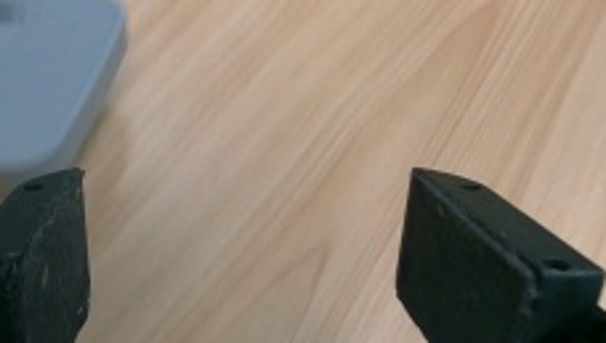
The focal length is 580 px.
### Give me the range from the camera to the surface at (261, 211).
~16.9 centimeters

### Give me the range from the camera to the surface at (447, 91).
~21.8 centimeters

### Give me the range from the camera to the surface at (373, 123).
~20.1 centimeters

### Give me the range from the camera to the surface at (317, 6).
~23.3 centimeters

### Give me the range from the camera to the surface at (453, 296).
~9.7 centimeters

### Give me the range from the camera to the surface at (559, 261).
~8.2 centimeters

